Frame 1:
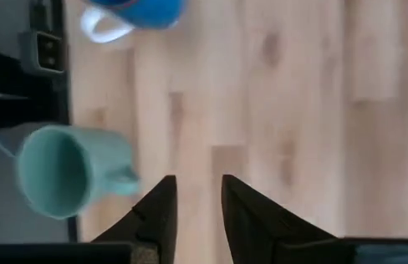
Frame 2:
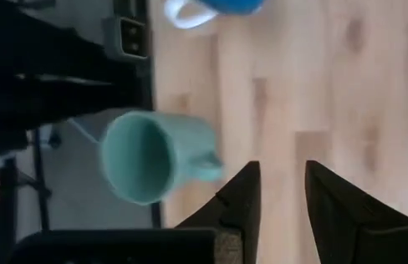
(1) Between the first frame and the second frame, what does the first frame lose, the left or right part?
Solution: left
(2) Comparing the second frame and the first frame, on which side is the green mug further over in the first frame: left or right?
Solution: left
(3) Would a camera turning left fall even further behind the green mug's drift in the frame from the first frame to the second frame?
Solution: yes
